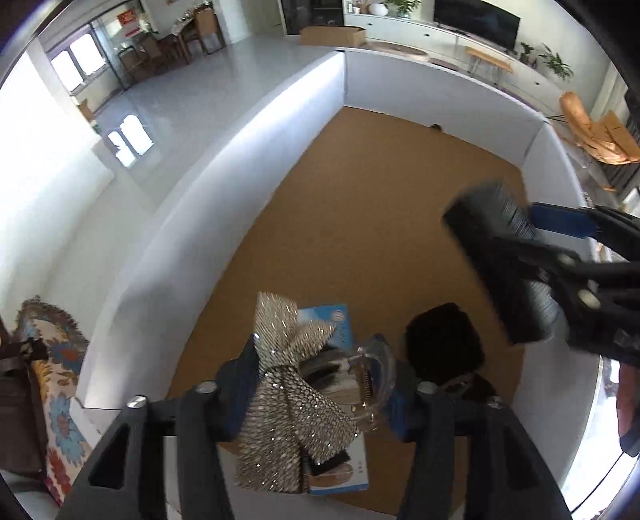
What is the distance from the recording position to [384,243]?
255 mm

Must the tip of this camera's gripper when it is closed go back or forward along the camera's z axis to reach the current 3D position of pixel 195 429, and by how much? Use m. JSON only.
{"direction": "back", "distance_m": 0.075}

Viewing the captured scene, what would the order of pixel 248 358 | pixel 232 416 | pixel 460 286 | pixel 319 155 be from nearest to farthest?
pixel 232 416 < pixel 248 358 < pixel 460 286 < pixel 319 155

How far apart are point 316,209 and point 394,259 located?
0.10 meters

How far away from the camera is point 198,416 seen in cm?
6.2

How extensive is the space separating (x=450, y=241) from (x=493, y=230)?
12.6 cm

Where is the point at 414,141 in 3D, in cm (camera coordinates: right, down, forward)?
(14.1, -19.2, 29.2)

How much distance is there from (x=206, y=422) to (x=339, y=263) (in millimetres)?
208

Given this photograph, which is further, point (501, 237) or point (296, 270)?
point (296, 270)

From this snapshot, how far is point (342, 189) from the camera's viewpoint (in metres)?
0.28

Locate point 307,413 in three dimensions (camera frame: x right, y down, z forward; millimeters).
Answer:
(-3, 55, 89)

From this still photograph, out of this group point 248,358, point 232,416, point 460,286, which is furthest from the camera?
point 460,286

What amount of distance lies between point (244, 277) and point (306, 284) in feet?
0.21

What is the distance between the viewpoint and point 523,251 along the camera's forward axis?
0.398 feet

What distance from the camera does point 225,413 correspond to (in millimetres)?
70

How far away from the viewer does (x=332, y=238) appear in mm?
262

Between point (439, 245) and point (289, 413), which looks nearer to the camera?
point (289, 413)

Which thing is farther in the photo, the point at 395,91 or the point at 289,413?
the point at 395,91

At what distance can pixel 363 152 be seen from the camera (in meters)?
0.29

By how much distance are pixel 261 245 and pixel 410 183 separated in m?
0.19

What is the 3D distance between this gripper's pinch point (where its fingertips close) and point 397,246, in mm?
164

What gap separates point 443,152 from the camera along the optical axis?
0.28 m

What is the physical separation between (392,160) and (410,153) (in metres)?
0.03

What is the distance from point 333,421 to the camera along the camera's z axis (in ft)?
0.29

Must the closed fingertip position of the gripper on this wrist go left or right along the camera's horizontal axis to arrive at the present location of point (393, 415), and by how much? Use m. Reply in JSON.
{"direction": "right", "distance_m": 0.029}

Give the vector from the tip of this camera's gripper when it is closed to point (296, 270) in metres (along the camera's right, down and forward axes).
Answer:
(-0.018, -0.041, 0.121)

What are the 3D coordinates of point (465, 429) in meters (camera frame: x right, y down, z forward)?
(0.052, 0.053, 0.061)
